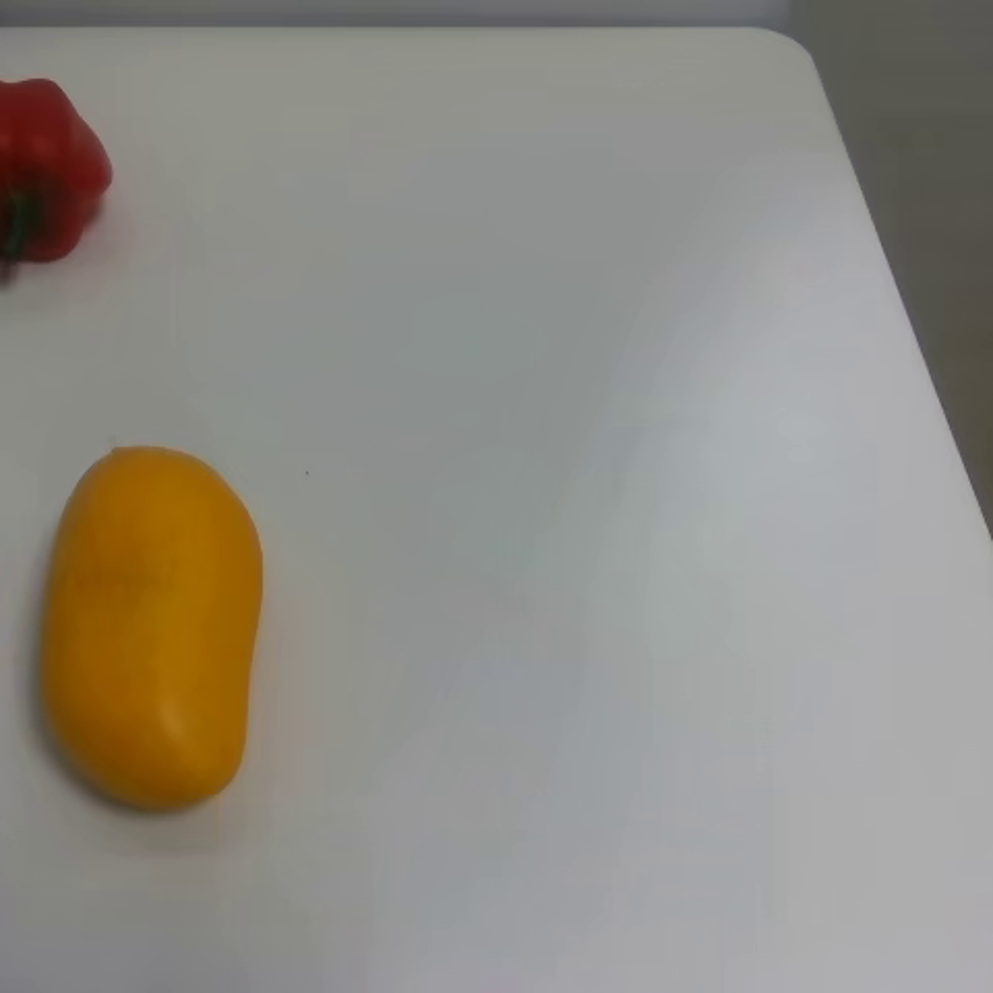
Input: Should the hand be moved left or right to match up with the mango?
Output: left
Input: How far is the mango in front of your fingers, counting only the direction they point? I need it in inches. Digits only.
Output: 8.8
